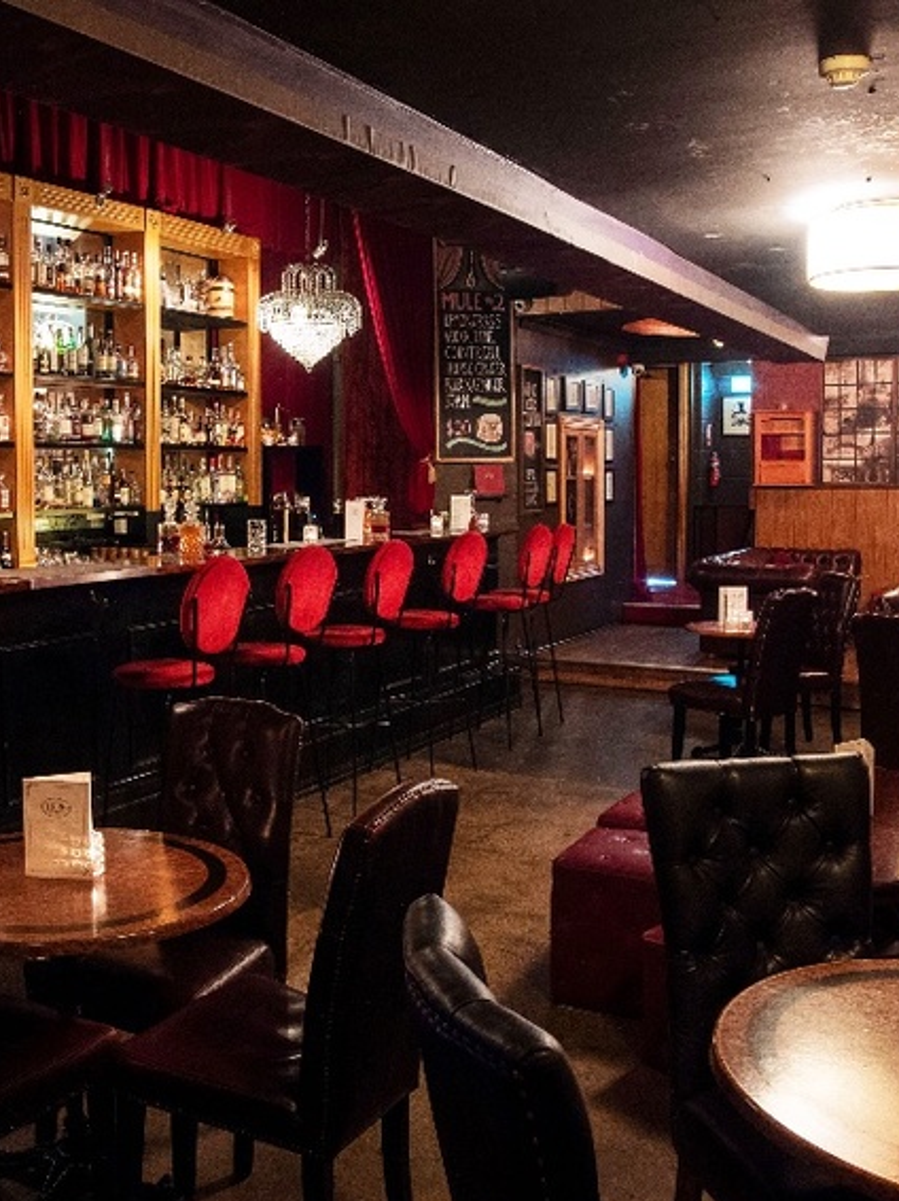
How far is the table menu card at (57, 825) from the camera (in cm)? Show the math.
Opposite edges: (62, 773), (62, 878)
Actual size ≈ 22.3 cm
Apparent size = 878 − 773 = 105 px
Focal length ≈ 1350 px
Depth = focal length × actual size / apparent size = 1350 × 22.3 / 105 = 286.7 cm
